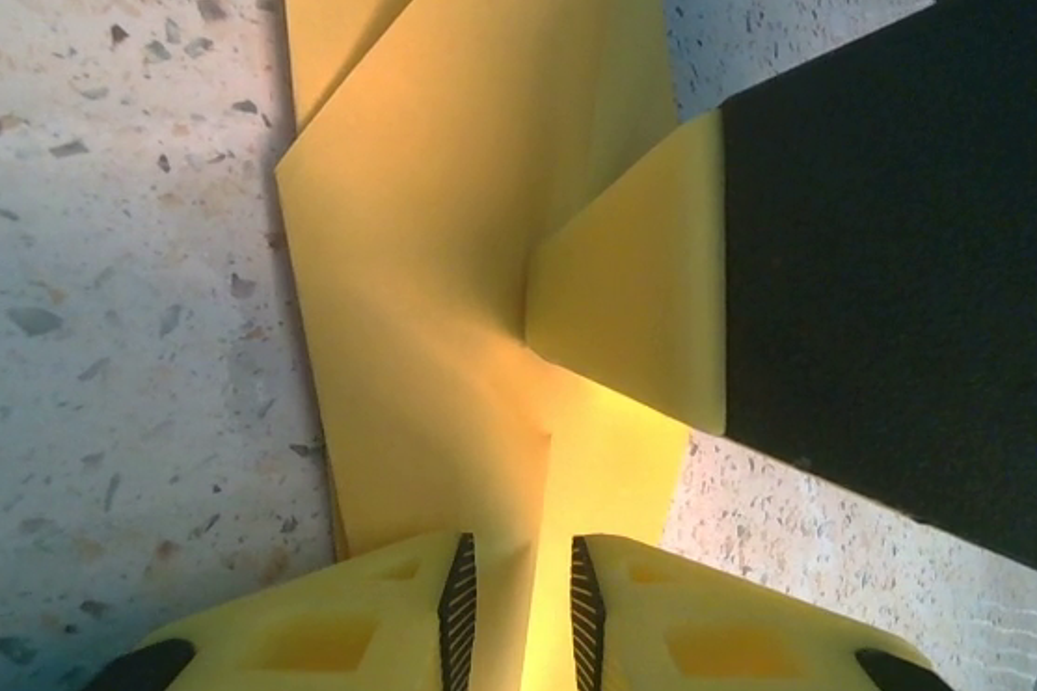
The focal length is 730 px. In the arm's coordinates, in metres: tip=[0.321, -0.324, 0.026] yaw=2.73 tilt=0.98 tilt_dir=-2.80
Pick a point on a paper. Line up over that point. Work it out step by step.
Paper: pixel (421, 228)
Spot straight below the gripper: (441, 549)
Gap right in the picture ≈ -0.010 m
Gap up in the picture ≈ 0.045 m
Picture right, in the arm's axes = (cos(yaw), sin(yaw)) = (cos(2.73), sin(2.73)) = (-0.916, 0.400)
Picture up, in the arm's axes = (-sin(yaw), cos(yaw)) = (-0.400, -0.916)
Move = gap right * picture right + gap up * picture up = -0.010 * (-0.916, 0.400) + 0.045 * (-0.400, -0.916) = (-0.009, -0.045) m
Target = tip + move = (0.321, -0.324) + (-0.009, -0.045) = (0.312, -0.369) m
Distance to move = sqrt((-0.009)^2 + (-0.045)^2) = 0.046 m
Lined up to begin with (within 0.02 m)? 0.046 >= 0.02, so no
